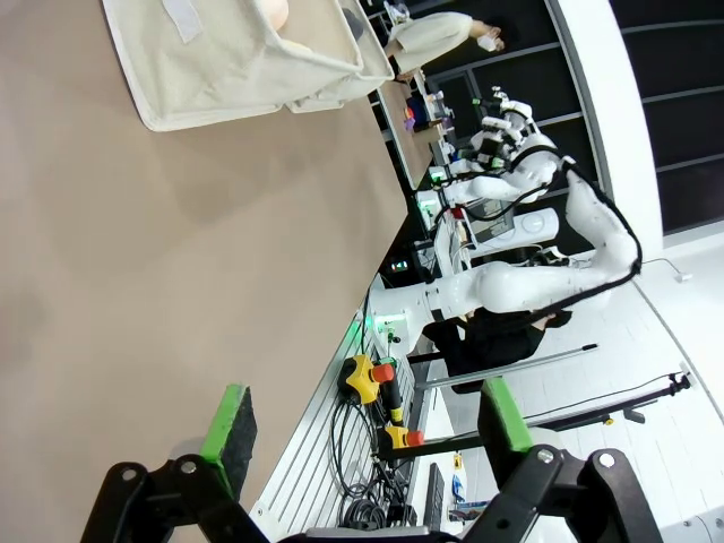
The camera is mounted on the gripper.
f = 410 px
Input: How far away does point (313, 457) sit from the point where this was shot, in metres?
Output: 0.657 metres.
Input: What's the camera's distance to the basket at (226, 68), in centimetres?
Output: 26.9 centimetres.
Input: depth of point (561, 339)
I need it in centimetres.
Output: 343.4 centimetres.
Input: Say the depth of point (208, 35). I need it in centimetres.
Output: I'd say 25.4 centimetres.
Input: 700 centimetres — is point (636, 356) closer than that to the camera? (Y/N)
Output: Y.
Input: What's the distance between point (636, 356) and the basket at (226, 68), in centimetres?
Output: My estimate is 353.5 centimetres.
